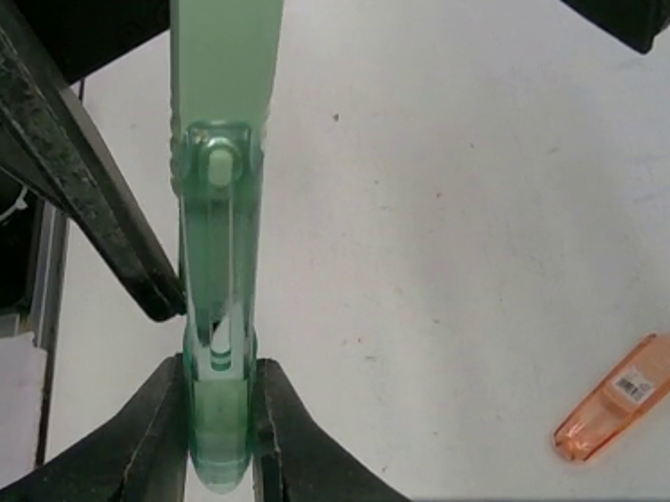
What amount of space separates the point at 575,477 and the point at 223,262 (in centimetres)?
32.1

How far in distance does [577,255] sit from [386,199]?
0.124 meters

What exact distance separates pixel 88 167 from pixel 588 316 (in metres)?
0.364

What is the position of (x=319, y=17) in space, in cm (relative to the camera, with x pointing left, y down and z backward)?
(1.4, -19.4, -60.0)

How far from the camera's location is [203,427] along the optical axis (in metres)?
0.119

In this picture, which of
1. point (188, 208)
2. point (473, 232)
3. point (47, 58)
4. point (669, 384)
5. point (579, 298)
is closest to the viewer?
point (188, 208)

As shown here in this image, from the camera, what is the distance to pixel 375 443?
38.5 centimetres

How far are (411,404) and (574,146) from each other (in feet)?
0.692

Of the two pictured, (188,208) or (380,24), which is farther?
(380,24)

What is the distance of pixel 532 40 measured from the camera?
0.547 metres

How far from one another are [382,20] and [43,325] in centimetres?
35.6

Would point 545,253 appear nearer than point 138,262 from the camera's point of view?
No

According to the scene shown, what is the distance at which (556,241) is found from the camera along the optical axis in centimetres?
44.5

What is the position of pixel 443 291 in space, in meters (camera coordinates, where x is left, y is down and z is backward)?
(-0.064, 0.025, -0.435)

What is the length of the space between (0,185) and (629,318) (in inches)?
16.55

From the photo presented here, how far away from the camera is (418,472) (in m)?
0.373

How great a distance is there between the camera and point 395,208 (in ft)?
1.559

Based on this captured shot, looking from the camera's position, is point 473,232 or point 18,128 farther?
point 473,232

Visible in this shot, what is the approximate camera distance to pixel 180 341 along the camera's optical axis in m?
0.437

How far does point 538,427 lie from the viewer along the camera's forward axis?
38.0 cm

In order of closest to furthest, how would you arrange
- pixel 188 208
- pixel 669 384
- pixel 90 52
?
pixel 188 208 → pixel 90 52 → pixel 669 384

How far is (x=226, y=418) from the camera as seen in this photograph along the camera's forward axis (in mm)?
118

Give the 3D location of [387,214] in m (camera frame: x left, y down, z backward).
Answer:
(-0.034, -0.024, -0.474)
